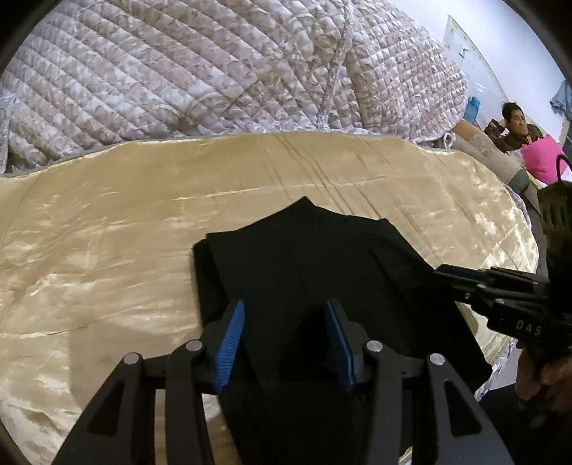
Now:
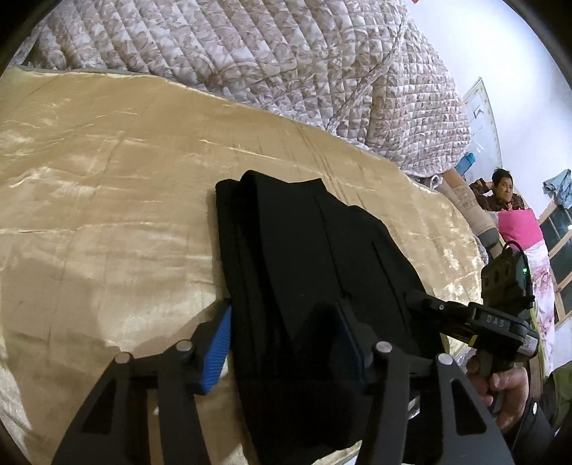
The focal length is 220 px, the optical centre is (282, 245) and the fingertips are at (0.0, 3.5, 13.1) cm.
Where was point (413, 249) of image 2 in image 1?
[437, 233]
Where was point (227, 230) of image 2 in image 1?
[205, 295]
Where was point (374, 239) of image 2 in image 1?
[373, 247]
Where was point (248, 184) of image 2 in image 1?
[208, 250]
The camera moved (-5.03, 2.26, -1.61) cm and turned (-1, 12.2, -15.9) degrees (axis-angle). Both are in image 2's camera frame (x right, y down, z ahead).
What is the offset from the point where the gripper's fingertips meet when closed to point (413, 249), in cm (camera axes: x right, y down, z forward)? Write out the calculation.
Match in image 1: (437, 233)
Lens distortion: too large to triangulate
Depth: about 29.4 cm
Right of the camera: about 20.0 cm
Down from the camera: about 0.6 cm
Offset = (right, down, depth) - fingertips = (20.0, 0.6, 29.4) - (0.0, 3.5, 13.1) = (20.0, -2.9, 16.3) cm
If I closed now, would that point be between the fingertips? no
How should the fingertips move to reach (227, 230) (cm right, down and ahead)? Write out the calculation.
Match in image 1: (205, 295)
Lens distortion: small
With the camera's turn undone = (205, 295) rotated by (1, -12.2, 15.9) degrees = (136, 264)
Disparity in x = 136 - 227 = -91 px
Pixels from centre = 136 - 282 = -146 px
Depth = (focal length * move right - pixels from centre * move ahead) / disparity = (220 * (-5.03) - (-146) * (-1.61)) / (-91) = (-1106.6 - 235.06) / (-91) = -1341.66 / (-91) = 14.7 cm
Right of the camera = (x - centre x) * depth / focal length = (227 - 282) * 14.7 / 220 = -3.7 cm
Down from the camera = (y - centre y) * depth / focal length = (230 - 245) * 14.7 / 220 = -1.0 cm
Offset = (right, down, depth) - fingertips = (-3.7, -1.0, 14.7) - (0.0, 3.5, 13.1) = (-3.7, -4.5, 1.6) cm
If I closed now, would that point be between the fingertips? no
